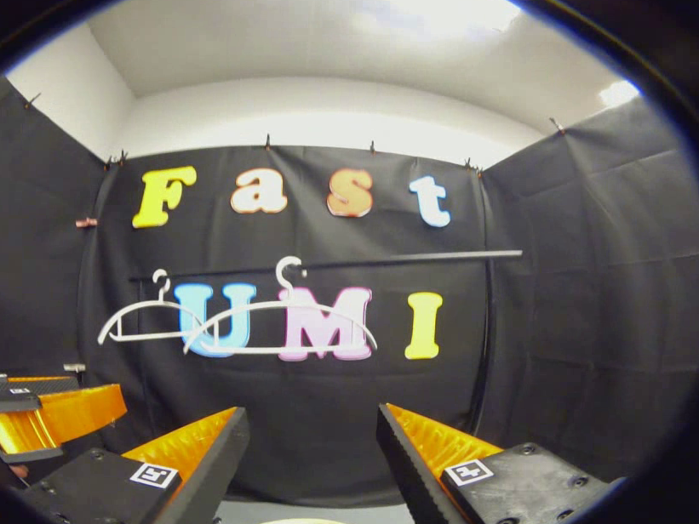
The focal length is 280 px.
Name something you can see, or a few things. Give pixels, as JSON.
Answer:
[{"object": "black rail", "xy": [359, 262]}]

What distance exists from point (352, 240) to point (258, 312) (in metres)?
0.48

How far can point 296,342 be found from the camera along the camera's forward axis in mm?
915

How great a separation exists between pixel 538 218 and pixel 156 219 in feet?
5.33

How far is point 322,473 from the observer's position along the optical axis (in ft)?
2.59

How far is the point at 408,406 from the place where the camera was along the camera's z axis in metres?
0.92

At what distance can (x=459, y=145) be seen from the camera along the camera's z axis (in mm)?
1792

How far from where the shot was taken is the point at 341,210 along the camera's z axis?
1.09 meters

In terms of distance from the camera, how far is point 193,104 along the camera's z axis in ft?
5.19

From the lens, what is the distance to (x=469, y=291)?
1090 millimetres

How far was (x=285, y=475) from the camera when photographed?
754mm

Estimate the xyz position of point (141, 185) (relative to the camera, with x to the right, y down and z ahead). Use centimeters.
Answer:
(-91.7, -43.0, 92.2)

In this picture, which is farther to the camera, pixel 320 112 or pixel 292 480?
pixel 320 112

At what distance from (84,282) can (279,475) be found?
1.22 metres

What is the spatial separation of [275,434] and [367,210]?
108.3 centimetres

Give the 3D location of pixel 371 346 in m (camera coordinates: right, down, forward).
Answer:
(0.089, 0.353, 0.959)

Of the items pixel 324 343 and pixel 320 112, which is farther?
pixel 320 112

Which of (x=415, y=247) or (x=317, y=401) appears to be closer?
(x=317, y=401)
